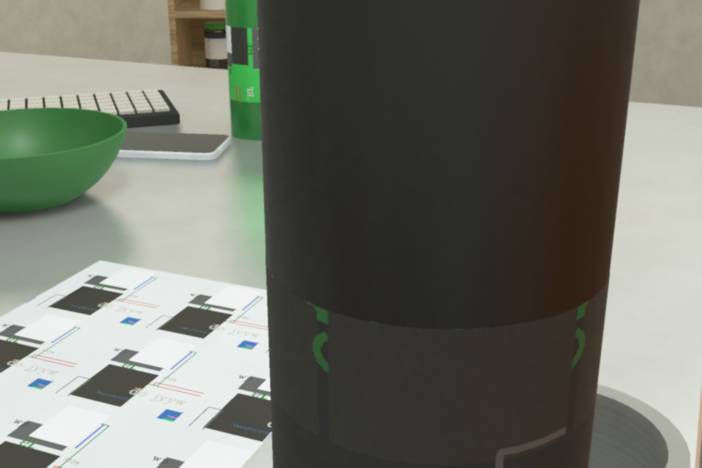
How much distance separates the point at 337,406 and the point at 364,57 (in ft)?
0.268

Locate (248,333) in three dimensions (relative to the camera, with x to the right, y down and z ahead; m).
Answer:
(-0.060, 0.059, 0.530)

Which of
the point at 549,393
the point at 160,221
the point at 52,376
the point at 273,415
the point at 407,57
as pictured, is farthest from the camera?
the point at 160,221

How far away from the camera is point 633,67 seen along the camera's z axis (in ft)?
10.486

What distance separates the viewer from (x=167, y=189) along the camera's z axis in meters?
0.787

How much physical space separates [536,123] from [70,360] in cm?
38.3

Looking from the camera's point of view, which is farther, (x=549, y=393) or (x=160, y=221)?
(x=160, y=221)

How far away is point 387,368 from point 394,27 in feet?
0.244

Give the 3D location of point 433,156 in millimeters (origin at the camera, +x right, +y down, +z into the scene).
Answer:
(16, -16, 181)

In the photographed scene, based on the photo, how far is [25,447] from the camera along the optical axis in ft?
1.383

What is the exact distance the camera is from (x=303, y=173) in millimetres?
196

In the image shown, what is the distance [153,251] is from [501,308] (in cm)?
48.9

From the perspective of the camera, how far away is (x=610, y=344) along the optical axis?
0.519 meters

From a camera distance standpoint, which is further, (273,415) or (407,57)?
(273,415)

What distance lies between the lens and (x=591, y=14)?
17.9 centimetres

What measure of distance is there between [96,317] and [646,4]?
2934 millimetres

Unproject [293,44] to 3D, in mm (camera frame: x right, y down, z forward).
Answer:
(-12, -39, 189)

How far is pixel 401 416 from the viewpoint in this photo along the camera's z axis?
203mm

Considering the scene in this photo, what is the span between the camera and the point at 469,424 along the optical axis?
0.666ft

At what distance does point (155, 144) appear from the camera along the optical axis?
2.932 ft

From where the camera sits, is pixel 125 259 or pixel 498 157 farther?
pixel 125 259

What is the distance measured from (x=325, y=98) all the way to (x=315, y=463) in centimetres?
9.1

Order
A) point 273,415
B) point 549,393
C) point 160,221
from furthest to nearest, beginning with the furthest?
point 160,221 > point 273,415 > point 549,393
